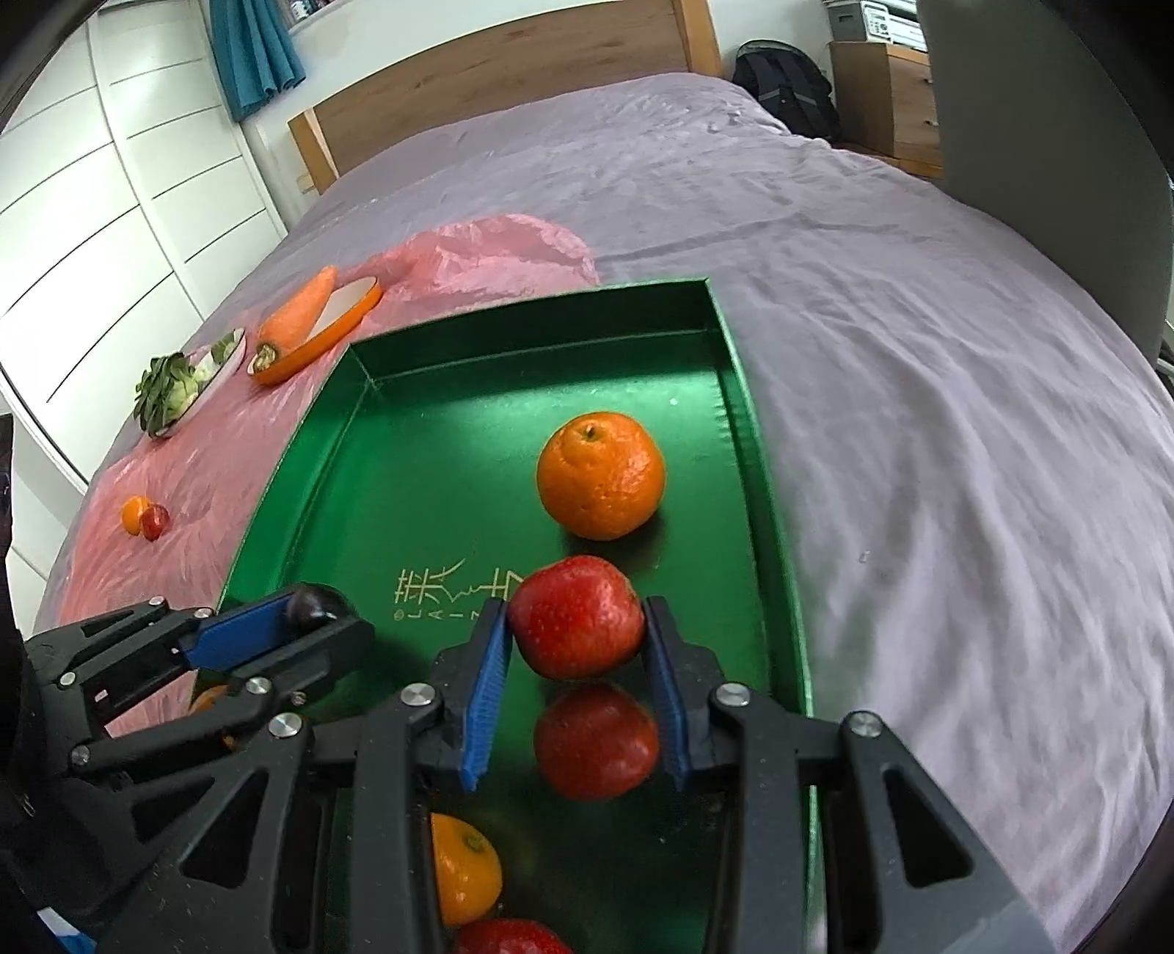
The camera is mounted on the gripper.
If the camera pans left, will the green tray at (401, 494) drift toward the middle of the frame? Yes
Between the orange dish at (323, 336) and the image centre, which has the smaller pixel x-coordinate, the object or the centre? The object
